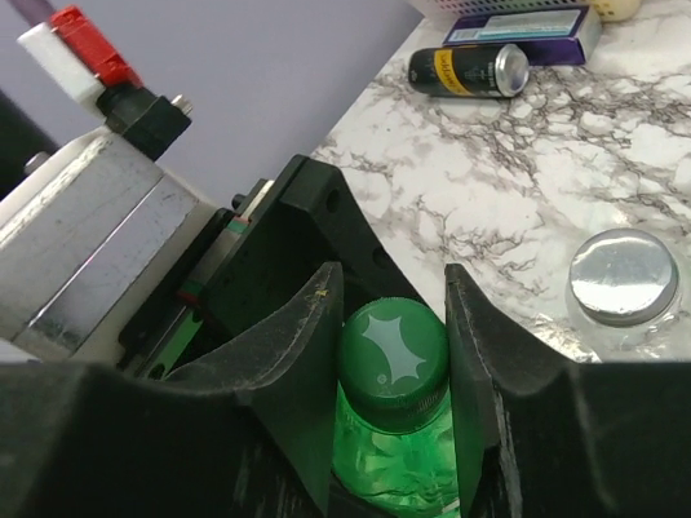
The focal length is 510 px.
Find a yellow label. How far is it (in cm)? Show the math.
Position in the image: (447, 70)
Edges: (439, 51), (459, 94)
Size in pixels = √((459 - 439)² + (94 - 51)²) = 47 px
Physical size ≈ 5.6 cm
Depth = focal length × physical size / size in pixels = 510 × 5.6 / 47 = 60.8 cm
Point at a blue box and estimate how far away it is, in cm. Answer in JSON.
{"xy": [517, 27], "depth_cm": 57.3}
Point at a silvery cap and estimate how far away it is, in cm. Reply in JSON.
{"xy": [623, 275], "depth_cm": 26.0}
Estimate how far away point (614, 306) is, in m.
0.255
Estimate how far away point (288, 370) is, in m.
0.083
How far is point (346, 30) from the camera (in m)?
0.751
